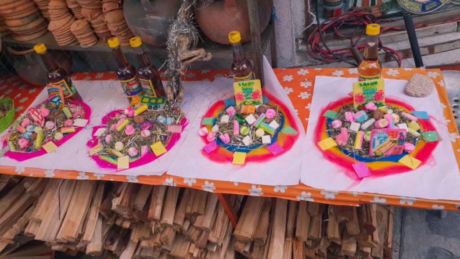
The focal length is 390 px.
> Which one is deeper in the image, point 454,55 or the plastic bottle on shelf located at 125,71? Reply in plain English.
Between the plastic bottle on shelf located at 125,71 and point 454,55, the greater distance from the camera belongs to point 454,55.
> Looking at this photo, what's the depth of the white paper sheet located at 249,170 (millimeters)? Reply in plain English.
Looking through the camera, the white paper sheet located at 249,170 is about 1230 mm away.
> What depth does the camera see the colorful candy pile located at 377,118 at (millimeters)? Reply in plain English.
Seen from the camera, the colorful candy pile located at 377,118 lies at a depth of 1223 mm.
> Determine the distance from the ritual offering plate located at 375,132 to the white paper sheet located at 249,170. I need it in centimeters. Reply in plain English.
distance from the ritual offering plate located at 375,132 to the white paper sheet located at 249,170 is roughly 39.5 cm
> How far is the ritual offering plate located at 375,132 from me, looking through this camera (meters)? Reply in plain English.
Measured from the camera, the ritual offering plate located at 375,132 is 1.147 m away.
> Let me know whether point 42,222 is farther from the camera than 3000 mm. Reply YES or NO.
NO
